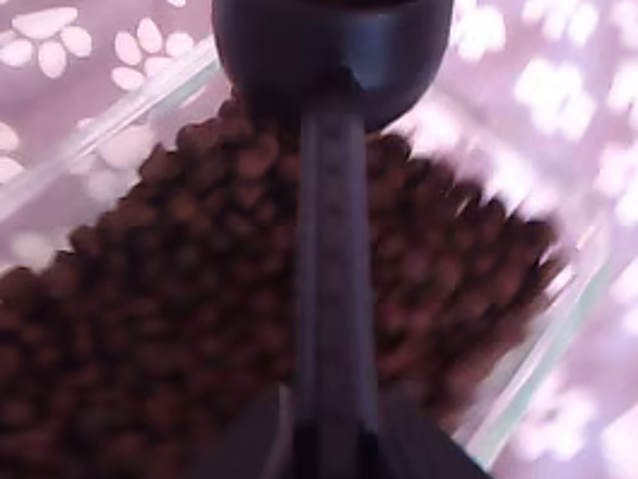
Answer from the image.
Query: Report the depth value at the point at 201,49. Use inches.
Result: Around 11in.
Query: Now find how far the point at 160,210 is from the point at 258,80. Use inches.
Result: Around 4in.
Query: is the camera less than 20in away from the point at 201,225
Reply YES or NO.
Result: YES.
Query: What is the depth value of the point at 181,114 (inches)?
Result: Around 11in.
